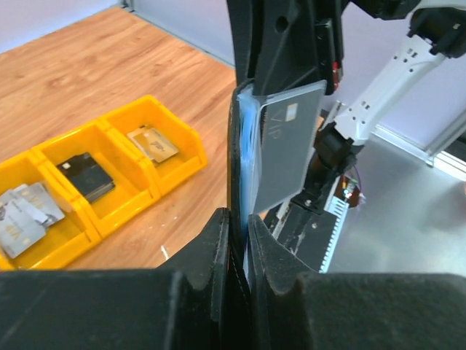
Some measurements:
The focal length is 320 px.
distance from fingertips to the yellow three-compartment plastic tray at (145, 180) (mm): 426
